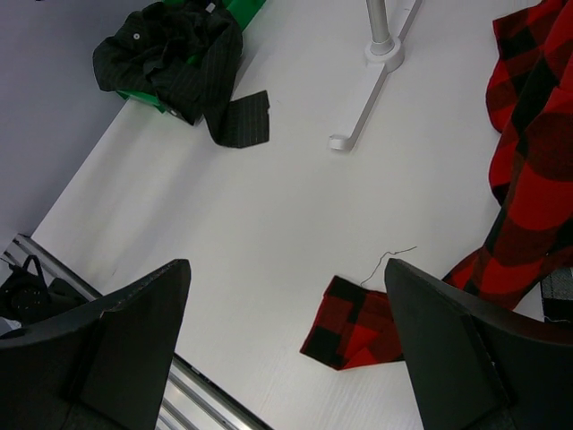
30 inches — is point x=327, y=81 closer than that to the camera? yes
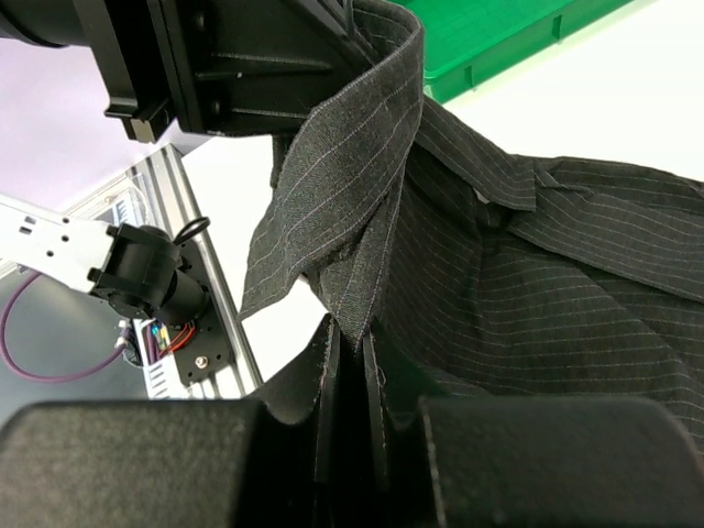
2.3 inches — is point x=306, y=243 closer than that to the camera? no
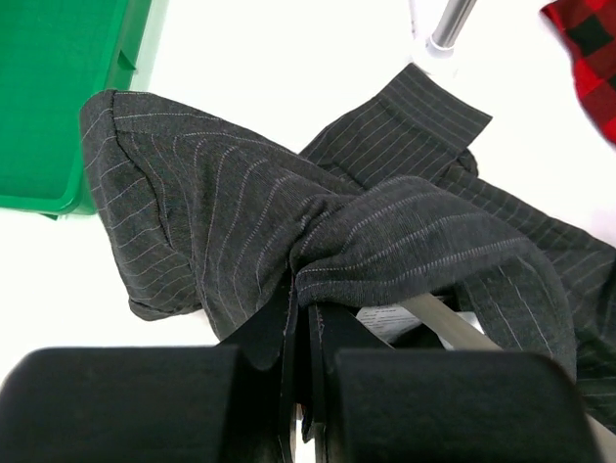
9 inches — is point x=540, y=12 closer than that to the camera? no
